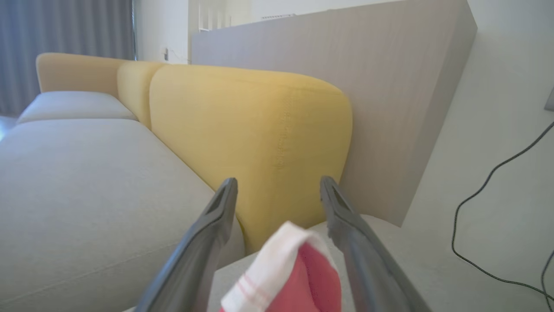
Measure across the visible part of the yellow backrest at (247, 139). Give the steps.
Actual size ≈ 41.2 cm
Opposite edges: (240, 223), (254, 70)
Size in pixels = √((254 - 240)² + (223 - 70)²) = 154 px
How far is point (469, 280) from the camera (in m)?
0.36
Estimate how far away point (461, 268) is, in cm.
39.5
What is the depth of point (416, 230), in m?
0.79
